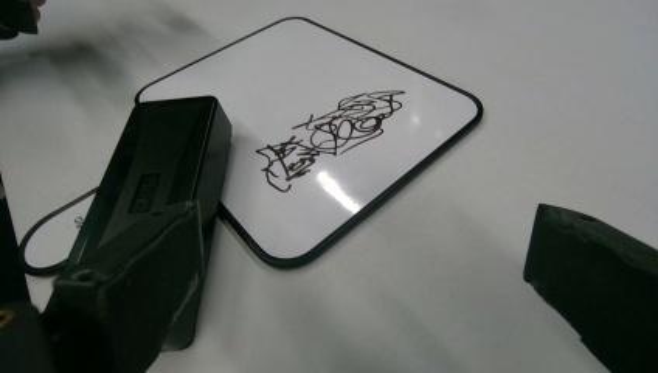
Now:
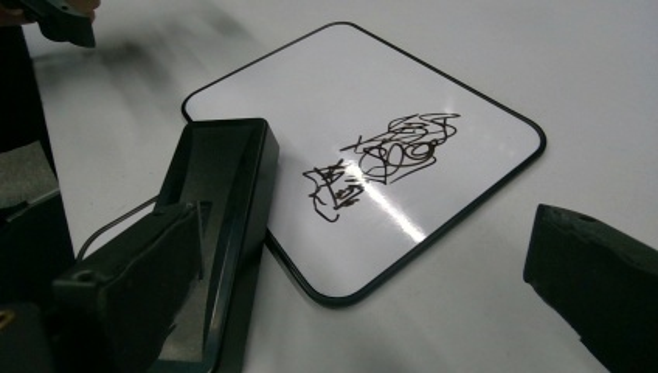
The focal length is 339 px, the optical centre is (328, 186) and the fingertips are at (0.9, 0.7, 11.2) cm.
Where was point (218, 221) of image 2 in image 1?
[166, 190]
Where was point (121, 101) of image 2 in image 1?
[71, 97]
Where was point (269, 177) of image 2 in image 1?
[222, 155]
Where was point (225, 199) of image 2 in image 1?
[174, 169]
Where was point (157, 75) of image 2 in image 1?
[109, 71]
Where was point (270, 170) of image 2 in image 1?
[223, 148]
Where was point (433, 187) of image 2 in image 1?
[380, 155]
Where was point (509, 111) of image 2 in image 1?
[450, 86]
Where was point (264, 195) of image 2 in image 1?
[217, 170]
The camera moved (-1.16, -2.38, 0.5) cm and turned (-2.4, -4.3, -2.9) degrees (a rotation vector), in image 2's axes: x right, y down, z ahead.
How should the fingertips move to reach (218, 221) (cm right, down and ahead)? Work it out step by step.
Same point in image 1: (166, 190)
Lens distortion: small
Without the rotation = (166, 190) rotated by (2.4, 4.3, 2.9) degrees = (196, 169)
Disparity in y = 169 - 221 = -52 px
Pixels from centre = 169 - 186 = -17 px
Depth = (focal length * move down - pixels from centre * move ahead) / disparity = (339 * (-2.38) - (-17) * 0.5) / (-52) = (-806.82 - (-8.5)) / (-52) = -798.32 / (-52) = 15.4 cm
Right of the camera = (x - centre x) * depth / focal length = (218 - 328) * 15.4 / 339 = -5.0 cm
Down from the camera = (y - centre y) * depth / focal length = (221 - 186) * 15.4 / 339 = 1.6 cm
From the fingertips = (right, down, depth) - fingertips = (-5.0, 1.6, 15.4) - (0.9, 0.7, 11.2) = (-5.9, 0.9, 4.2) cm
Would the fingertips close on that exact spot? no
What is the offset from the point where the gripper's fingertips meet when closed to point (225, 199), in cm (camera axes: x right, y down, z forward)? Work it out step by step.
Same point in image 1: (174, 169)
Lens distortion: small
Without the rotation = (174, 169) rotated by (2.4, 4.3, 2.9) degrees = (205, 149)
Disparity in y = 149 - 199 = -50 px
Pixels from centre = 149 - 186 = -37 px
Depth = (focal length * move down - pixels from centre * move ahead) / disparity = (339 * (-2.38) - (-37) * 0.5) / (-50) = (-806.82 - (-18.5)) / (-50) = -788.32 / (-50) = 15.8 cm
Right of the camera = (x - centre x) * depth / focal length = (225 - 328) * 15.8 / 339 = -4.8 cm
Down from the camera = (y - centre y) * depth / focal length = (199 - 186) * 15.8 / 339 = 0.6 cm
From the fingertips = (right, down, depth) - fingertips = (-4.8, 0.6, 15.8) - (0.9, 0.7, 11.2) = (-5.7, -0.1, 4.6) cm
Would the fingertips close on that exact spot? no
